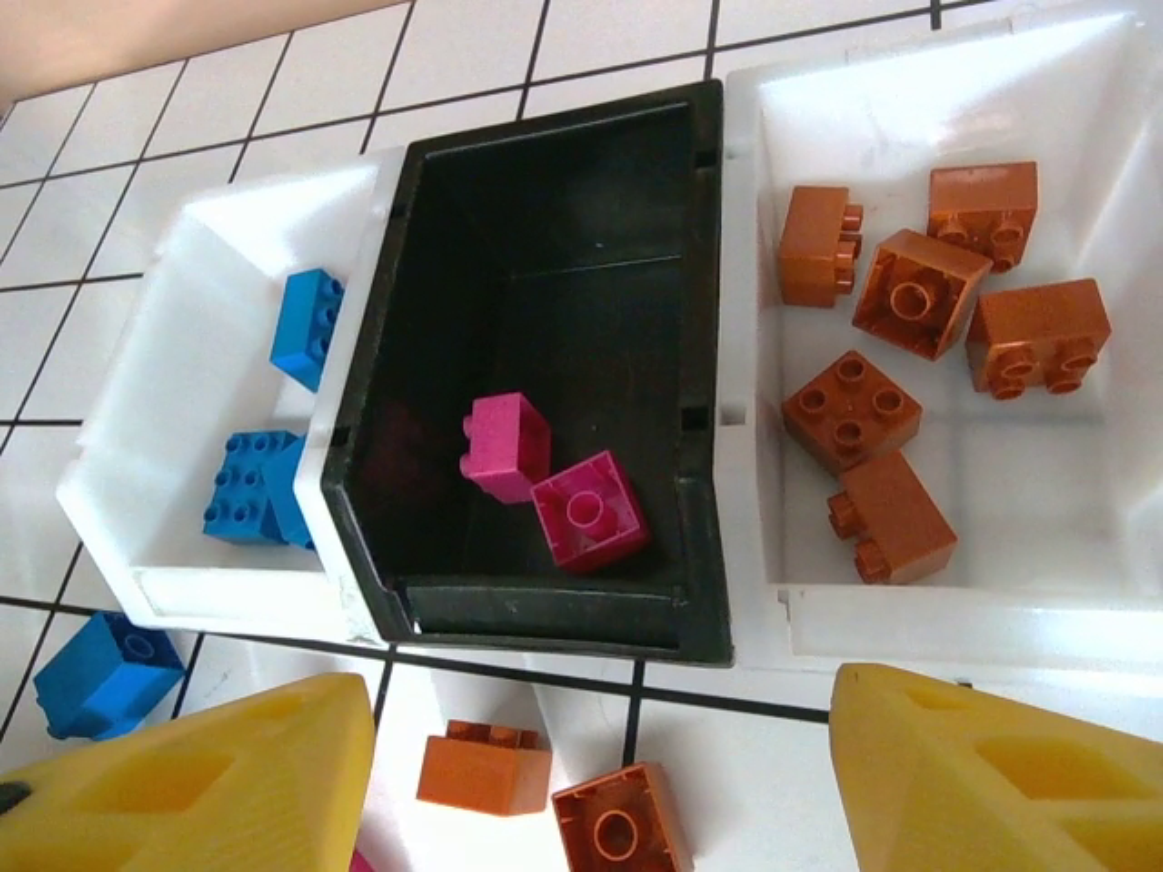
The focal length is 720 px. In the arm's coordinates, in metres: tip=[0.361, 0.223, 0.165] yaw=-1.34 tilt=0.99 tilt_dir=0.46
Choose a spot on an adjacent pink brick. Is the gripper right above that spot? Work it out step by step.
Adjacent pink brick: at (587, 507)
Spot straight below the gripper: (760, 771)
Gap right in the picture: about -0.046 m
Gap up in the picture: about 0.085 m
Picture right, in the arm's axes = (cos(yaw), sin(yaw)) = (cos(-1.34), sin(-1.34)) = (0.229, -0.973)
Picture up, in the arm's axes = (-sin(yaw), cos(yaw)) = (0.973, 0.229)
Move = gap right * picture right + gap up * picture up = -0.046 * (0.229, -0.973) + 0.085 * (0.973, 0.229) = (0.072, 0.064) m
Target = tip + move = (0.361, 0.223) + (0.072, 0.064) = (0.433, 0.287) m
Length of the move = sqrt(0.072^2 + 0.064^2) = 0.096 m
Lined up (within 0.02 m)? 0.096 >= 0.02, so no
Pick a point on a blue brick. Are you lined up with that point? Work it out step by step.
Blue brick: at (115, 671)
Spot straight below the gripper: (760, 771)
Gap right in the picture: about -0.242 m
Gap up in the picture: about 0.041 m
Picture right, in the arm's axes = (cos(yaw), sin(yaw)) = (cos(-1.34), sin(-1.34)) = (0.229, -0.973)
Picture up, in the arm's axes = (-sin(yaw), cos(yaw)) = (0.973, 0.229)
Move = gap right * picture right + gap up * picture up = -0.242 * (0.229, -0.973) + 0.041 * (0.973, 0.229) = (-0.016, 0.245) m
Target = tip + move = (0.361, 0.223) + (-0.016, 0.245) = (0.345, 0.468) m
Length of the move = sqrt((-0.016)^2 + 0.245^2) = 0.246 m
Lined up (within 0.02 m)? 0.246 >= 0.02, so no
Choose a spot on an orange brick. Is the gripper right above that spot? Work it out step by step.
Orange brick: at (849, 416)
Spot straight below the gripper: (760, 771)
Gap right in the picture: about 0.044 m
Gap up in the picture: about 0.102 m
Picture right, in the arm's axes = (cos(yaw), sin(yaw)) = (cos(-1.34), sin(-1.34)) = (0.229, -0.973)
Picture up, in the arm's axes = (-sin(yaw), cos(yaw)) = (0.973, 0.229)
Move = gap right * picture right + gap up * picture up = 0.044 * (0.229, -0.973) + 0.102 * (0.973, 0.229) = (0.109, -0.019) m
Target = tip + move = (0.361, 0.223) + (0.109, -0.019) = (0.470, 0.204) m
Length of the move = sqrt(0.109^2 + (-0.019)^2) = 0.111 m
Lined up (within 0.02 m)? 0.111 >= 0.02, so no
